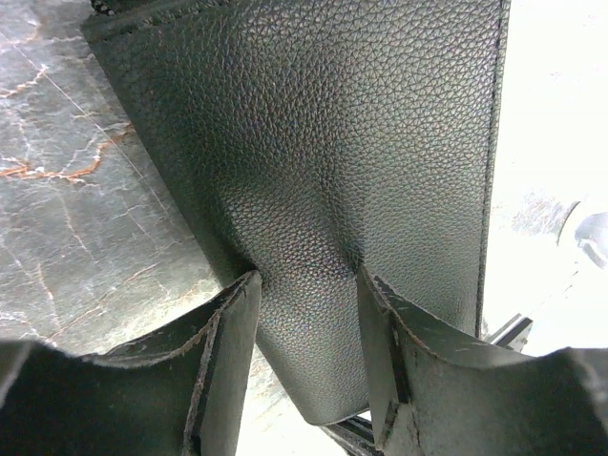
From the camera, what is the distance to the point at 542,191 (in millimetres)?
372

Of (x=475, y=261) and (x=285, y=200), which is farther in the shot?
(x=475, y=261)

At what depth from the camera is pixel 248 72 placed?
10.6 centimetres

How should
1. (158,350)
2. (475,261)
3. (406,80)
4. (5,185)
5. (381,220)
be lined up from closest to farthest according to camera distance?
(158,350) < (5,185) < (406,80) < (381,220) < (475,261)

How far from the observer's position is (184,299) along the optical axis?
0.15 meters

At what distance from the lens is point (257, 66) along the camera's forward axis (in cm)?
10.6

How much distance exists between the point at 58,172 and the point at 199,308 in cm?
5.5

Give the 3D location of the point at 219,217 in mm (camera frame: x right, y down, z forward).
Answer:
(-29, -4, 127)

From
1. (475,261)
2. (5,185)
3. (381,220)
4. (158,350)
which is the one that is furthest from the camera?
(475,261)

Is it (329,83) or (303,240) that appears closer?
(329,83)

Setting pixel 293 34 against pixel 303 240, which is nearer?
pixel 293 34

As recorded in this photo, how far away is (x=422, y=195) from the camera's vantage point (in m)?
0.15

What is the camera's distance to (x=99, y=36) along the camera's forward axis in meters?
0.09

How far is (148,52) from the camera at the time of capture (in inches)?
3.80

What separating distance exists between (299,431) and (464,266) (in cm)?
15.3

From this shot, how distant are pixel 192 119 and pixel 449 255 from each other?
5.13 inches

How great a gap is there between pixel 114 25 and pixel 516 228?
0.38m

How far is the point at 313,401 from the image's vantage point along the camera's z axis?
0.20m

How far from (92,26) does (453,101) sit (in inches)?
4.57

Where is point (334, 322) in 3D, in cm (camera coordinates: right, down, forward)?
(1.4, 4.3, 17.0)

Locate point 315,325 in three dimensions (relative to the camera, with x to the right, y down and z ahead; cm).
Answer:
(0.5, 4.3, 16.6)

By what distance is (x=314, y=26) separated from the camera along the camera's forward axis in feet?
0.35

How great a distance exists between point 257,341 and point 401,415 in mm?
98
